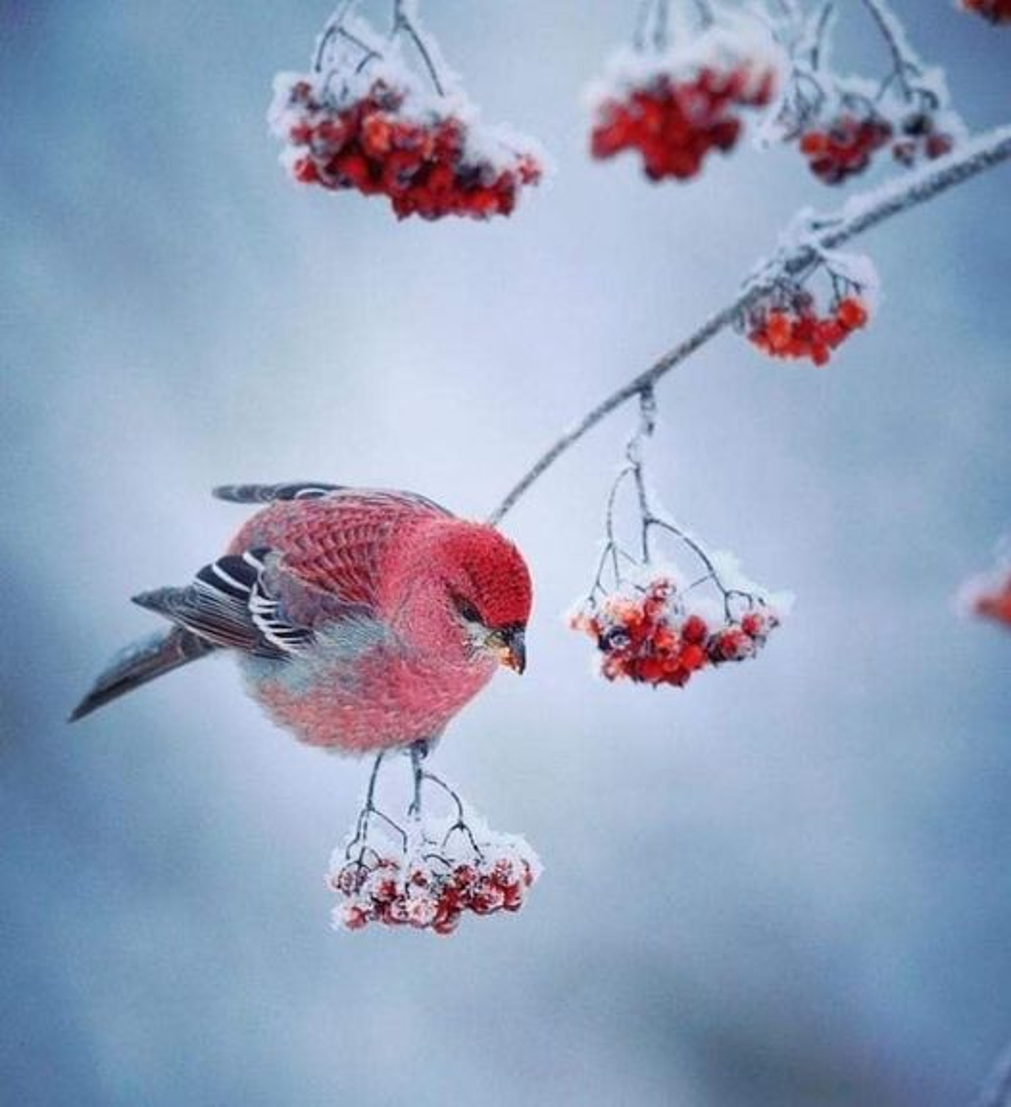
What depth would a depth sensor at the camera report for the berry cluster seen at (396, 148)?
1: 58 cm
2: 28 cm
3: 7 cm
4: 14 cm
1

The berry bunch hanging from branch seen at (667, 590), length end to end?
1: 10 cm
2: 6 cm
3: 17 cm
1

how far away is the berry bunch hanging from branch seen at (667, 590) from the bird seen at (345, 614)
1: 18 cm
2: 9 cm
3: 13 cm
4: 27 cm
1

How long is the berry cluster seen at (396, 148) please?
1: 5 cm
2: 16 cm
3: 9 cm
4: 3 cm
3

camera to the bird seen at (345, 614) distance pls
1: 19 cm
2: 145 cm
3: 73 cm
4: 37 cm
3

